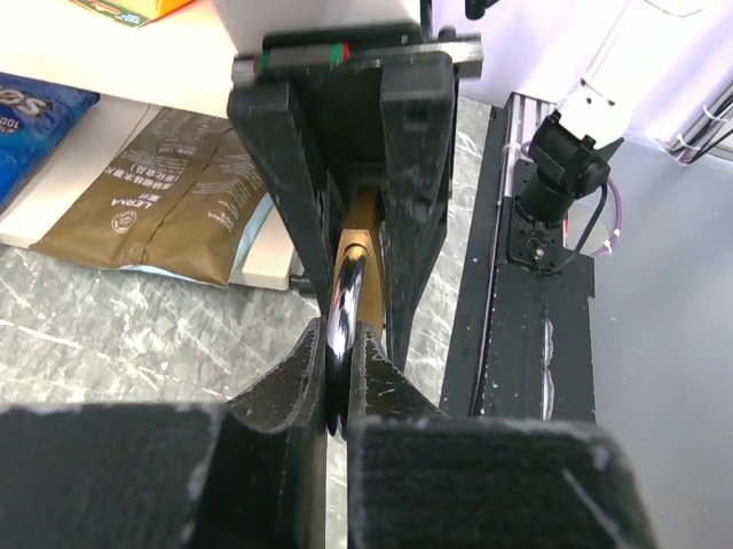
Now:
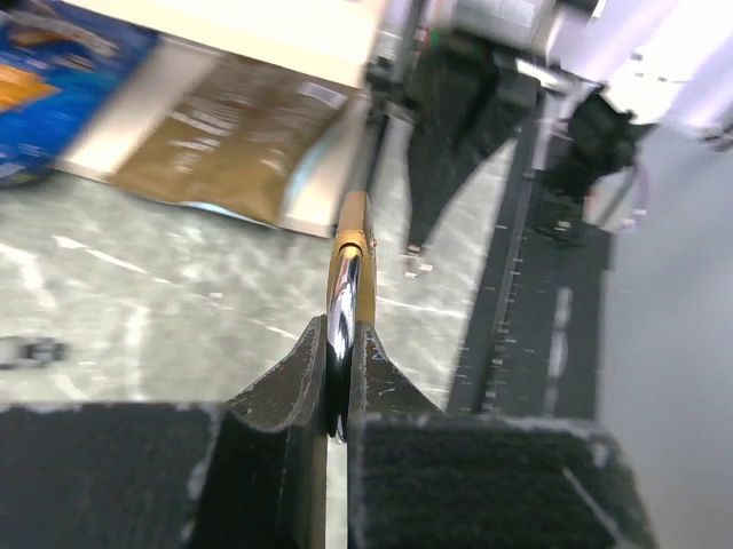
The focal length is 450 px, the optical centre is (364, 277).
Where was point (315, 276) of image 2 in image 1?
[274, 334]
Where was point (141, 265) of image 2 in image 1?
[76, 340]
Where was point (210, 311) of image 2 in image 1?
[156, 386]
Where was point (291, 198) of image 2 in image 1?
[242, 252]
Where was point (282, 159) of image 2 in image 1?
[228, 211]
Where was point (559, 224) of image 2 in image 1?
[534, 252]
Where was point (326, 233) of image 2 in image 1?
[285, 285]
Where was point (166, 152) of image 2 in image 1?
[101, 212]
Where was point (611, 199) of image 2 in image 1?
[587, 222]
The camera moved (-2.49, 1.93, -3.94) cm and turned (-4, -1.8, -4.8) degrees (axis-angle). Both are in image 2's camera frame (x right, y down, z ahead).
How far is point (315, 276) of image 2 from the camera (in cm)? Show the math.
Match in image 1: (274, 334)
Lens distortion: small
Corrected for the turn = (274, 334) rotated by (4, 1.8, 4.8) degrees = (286, 295)
Shift in x = 286 - 315 = -29 px
Pixels from centre = 286 - 364 = -78 px
Depth = (focal length · move right - pixels from centre · move ahead) / shift = (450 · (-2.49) - (-78) · (-3.94)) / (-29) = (-1120.5 - 307.32) / (-29) = -1427.82 / (-29) = 49.2 cm
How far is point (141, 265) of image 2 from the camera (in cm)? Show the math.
Match in image 1: (76, 340)
Lens distortion: small
Corrected for the turn = (76, 340) rotated by (4, 1.8, 4.8) degrees = (94, 284)
Shift in x = 94 - 141 = -47 px
Pixels from centre = 94 - 364 = -270 px
Depth = (focal length · move right - pixels from centre · move ahead) / shift = (450 · (-2.49) - (-270) · (-3.94)) / (-47) = (-1120.5 - 1063.8) / (-47) = -2184.3 / (-47) = 46.5 cm
